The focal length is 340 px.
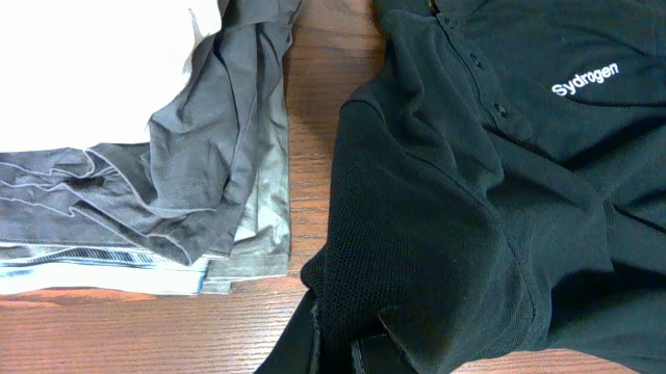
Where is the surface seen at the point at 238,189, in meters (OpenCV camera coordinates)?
(-0.060, 0.001, 0.211)

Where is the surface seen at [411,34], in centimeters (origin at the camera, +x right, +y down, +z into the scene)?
(6.1, -12.4, 27.2)

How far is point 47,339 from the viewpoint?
26.1 cm

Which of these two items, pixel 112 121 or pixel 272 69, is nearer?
pixel 112 121

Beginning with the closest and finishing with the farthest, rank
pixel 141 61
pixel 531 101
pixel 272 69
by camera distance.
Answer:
pixel 141 61
pixel 272 69
pixel 531 101

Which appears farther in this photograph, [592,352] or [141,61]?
[592,352]

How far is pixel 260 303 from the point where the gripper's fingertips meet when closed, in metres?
0.191

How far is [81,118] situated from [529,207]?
28.5 cm

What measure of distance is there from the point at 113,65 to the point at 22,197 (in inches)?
4.71

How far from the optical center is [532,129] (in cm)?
27.9

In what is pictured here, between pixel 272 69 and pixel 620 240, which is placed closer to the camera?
pixel 272 69

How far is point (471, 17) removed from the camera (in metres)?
0.290

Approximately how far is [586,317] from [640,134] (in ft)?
0.525

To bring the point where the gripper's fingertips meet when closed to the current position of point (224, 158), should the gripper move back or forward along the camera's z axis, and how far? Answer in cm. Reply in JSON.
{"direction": "forward", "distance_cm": 11.2}

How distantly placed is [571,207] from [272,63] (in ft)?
0.811

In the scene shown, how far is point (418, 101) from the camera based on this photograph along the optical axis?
0.794 ft

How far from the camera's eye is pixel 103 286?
0.756 feet

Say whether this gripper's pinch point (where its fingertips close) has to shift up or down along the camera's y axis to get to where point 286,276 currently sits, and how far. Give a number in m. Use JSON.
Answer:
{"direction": "down", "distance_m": 0.038}

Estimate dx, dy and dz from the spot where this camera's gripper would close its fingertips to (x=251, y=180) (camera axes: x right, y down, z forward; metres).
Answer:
(-0.053, -0.038, 0.123)

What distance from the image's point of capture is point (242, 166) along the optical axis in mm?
214

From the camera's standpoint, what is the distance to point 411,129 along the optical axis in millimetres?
225

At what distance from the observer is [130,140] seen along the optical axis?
18.6 centimetres

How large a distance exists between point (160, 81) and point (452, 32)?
0.229 m

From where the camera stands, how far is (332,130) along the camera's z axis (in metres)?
0.283

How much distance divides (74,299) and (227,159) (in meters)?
0.184

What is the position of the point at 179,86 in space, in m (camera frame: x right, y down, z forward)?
(-0.082, -0.053, 0.175)

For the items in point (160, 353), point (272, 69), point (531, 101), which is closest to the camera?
point (272, 69)
